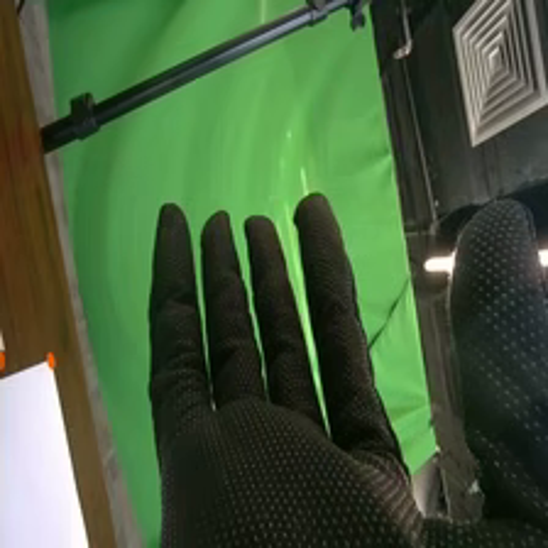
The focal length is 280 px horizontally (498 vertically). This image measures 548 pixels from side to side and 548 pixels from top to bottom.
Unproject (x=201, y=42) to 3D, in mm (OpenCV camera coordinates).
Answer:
(-339, -582, 1242)

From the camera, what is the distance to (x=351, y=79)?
1.41 meters

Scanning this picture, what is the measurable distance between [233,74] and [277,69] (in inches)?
8.38

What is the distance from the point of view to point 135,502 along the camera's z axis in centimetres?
122.9

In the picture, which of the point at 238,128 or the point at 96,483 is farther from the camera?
the point at 238,128

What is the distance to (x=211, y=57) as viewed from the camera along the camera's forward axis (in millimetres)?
457

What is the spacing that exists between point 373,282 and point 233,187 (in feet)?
2.47

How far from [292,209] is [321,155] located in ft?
0.73

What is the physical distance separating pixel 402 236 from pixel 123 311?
1.38 m

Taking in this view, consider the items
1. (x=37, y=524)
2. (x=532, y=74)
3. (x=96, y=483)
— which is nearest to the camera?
(x=37, y=524)

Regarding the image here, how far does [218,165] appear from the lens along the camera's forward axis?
1.30 metres

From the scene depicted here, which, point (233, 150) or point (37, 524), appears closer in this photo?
point (37, 524)

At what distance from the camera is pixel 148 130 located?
1226mm

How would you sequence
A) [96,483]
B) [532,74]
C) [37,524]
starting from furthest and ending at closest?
1. [532,74]
2. [96,483]
3. [37,524]

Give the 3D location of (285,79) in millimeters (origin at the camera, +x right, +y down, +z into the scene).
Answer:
(39, -528, 1345)

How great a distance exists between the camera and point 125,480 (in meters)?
1.23

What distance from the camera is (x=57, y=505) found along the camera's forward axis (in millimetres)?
320

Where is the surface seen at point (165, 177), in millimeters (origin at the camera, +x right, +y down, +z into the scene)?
(-507, -242, 1252)

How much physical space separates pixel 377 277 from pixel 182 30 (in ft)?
3.78

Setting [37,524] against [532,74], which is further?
[532,74]

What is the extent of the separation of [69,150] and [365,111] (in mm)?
1389

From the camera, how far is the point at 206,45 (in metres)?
1.24

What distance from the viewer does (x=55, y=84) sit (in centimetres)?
117.8
